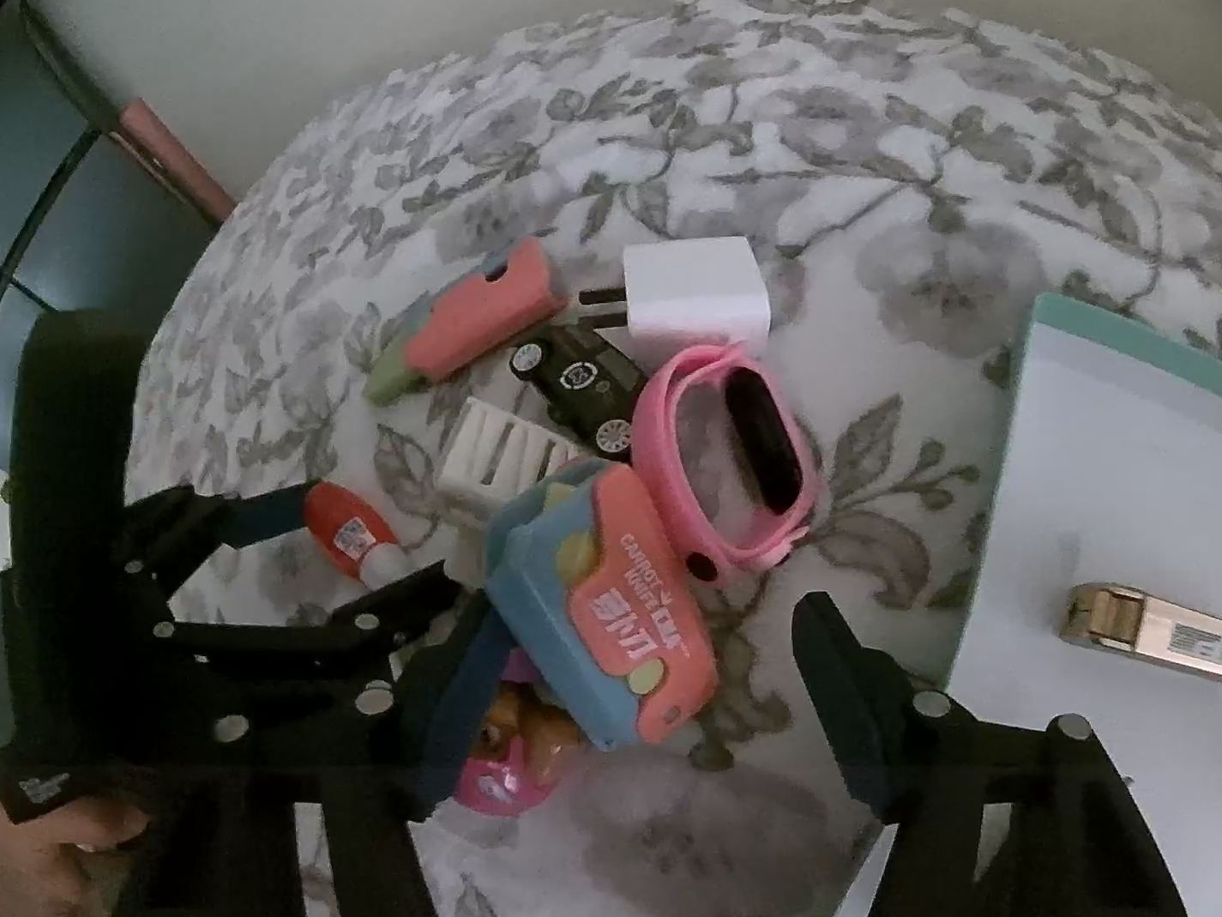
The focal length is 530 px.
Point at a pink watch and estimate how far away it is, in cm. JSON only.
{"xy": [764, 424], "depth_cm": 14.4}
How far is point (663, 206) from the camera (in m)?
0.200
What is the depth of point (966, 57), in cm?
19.8
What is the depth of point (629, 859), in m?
0.122
